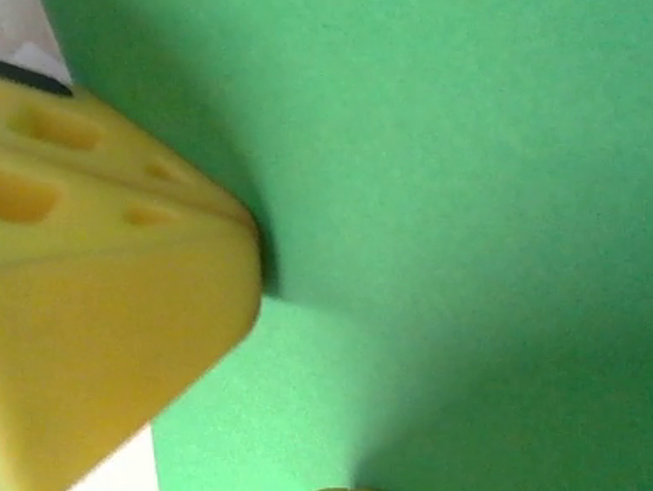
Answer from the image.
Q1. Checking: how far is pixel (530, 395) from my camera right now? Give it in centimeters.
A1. Roughly 6.6 cm from the viewpoint.

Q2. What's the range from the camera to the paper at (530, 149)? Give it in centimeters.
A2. Its depth is about 5.9 cm.

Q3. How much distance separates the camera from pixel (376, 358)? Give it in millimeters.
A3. About 79 mm.

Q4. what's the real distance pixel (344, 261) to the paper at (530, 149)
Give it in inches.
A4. 1.0 in or so.

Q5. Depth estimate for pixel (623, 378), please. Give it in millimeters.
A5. The depth is 59 mm.

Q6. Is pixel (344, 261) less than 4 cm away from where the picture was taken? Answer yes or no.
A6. no

